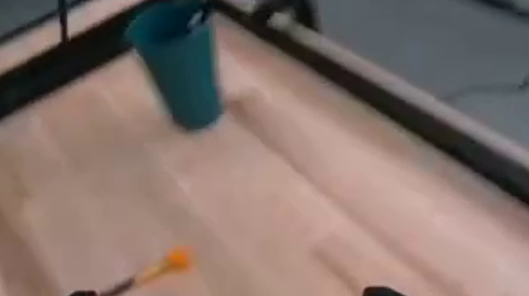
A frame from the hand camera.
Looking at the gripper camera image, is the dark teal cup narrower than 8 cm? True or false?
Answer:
true
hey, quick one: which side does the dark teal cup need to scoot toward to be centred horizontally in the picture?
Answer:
right
